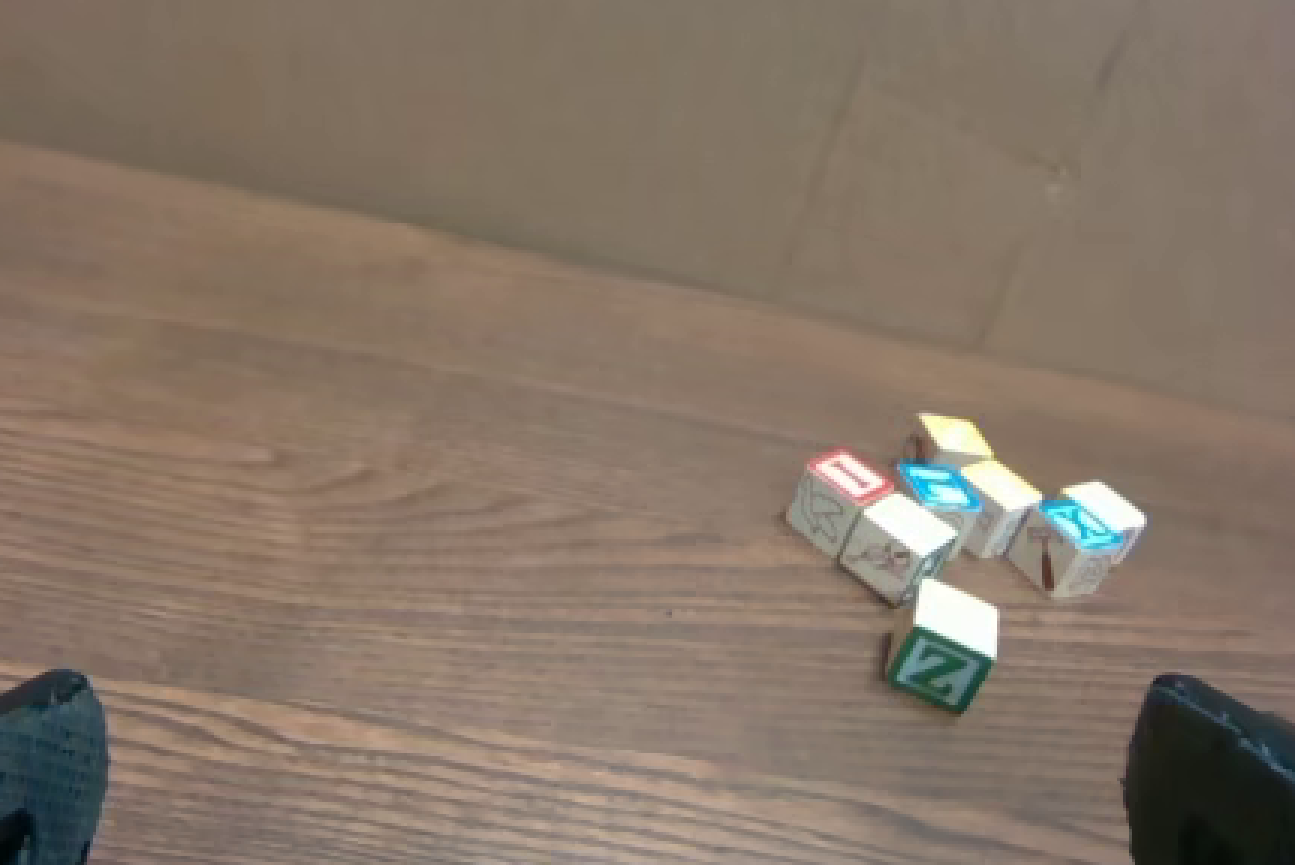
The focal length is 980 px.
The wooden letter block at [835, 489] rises 31 mm from the table.
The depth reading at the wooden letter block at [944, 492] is 426 mm.
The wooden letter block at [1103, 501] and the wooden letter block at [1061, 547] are 43 mm apart.
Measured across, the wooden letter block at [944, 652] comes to 32 mm.
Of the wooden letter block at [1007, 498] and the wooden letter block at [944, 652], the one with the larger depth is the wooden letter block at [1007, 498].
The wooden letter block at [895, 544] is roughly 34 mm across.
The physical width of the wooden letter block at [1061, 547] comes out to 41 mm.
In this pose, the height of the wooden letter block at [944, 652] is 30 mm.
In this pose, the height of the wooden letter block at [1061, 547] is 31 mm.
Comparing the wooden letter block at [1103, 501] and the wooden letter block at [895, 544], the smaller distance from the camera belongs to the wooden letter block at [895, 544].
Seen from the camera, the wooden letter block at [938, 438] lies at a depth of 469 mm.
